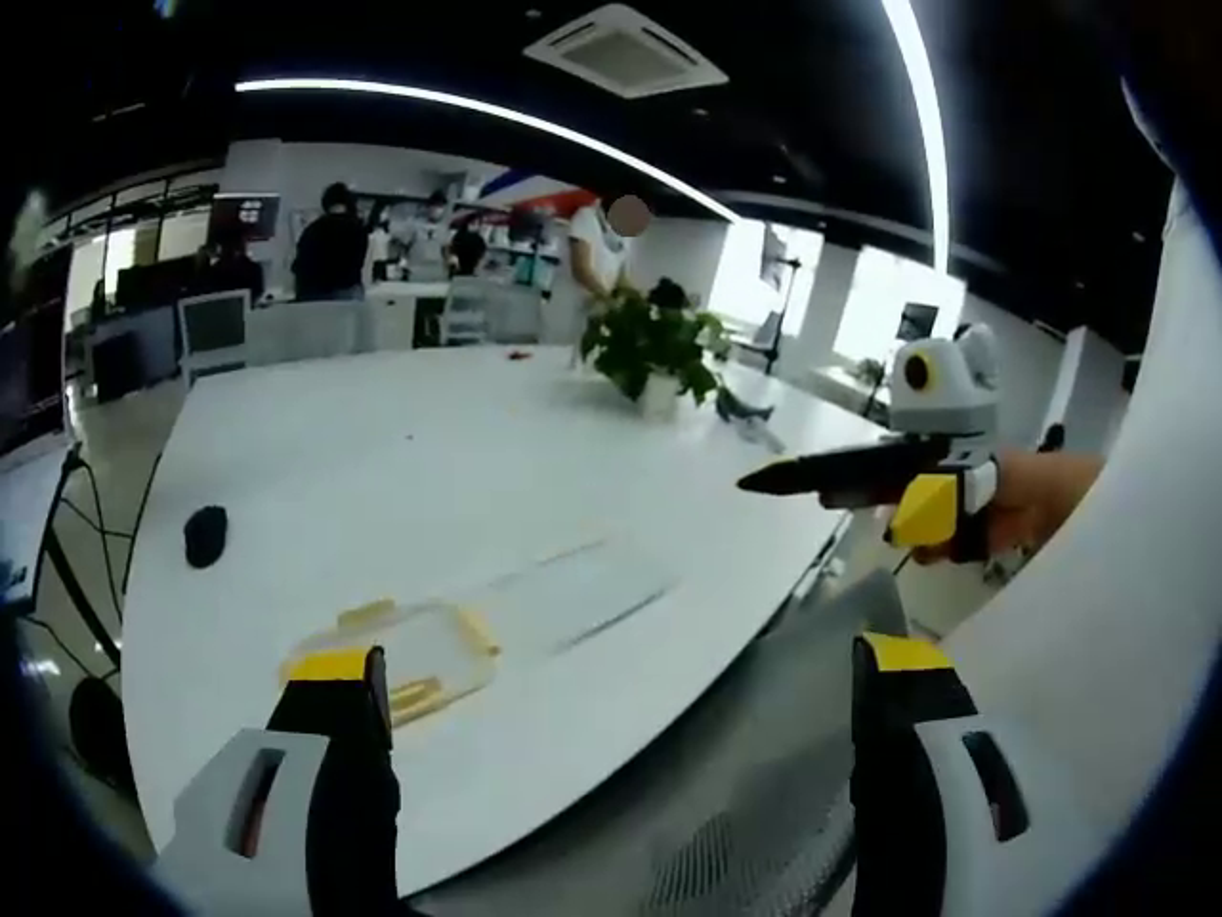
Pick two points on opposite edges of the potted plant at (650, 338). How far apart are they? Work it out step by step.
Real span ≈ 32.6 cm
Edge pixels: (607, 299), (708, 390)
Apparent span = √((708 − 607)² + (390 − 299)²) = 136 px
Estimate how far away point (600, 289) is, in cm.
155.8
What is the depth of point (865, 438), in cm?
136.7
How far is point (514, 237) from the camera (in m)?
3.70
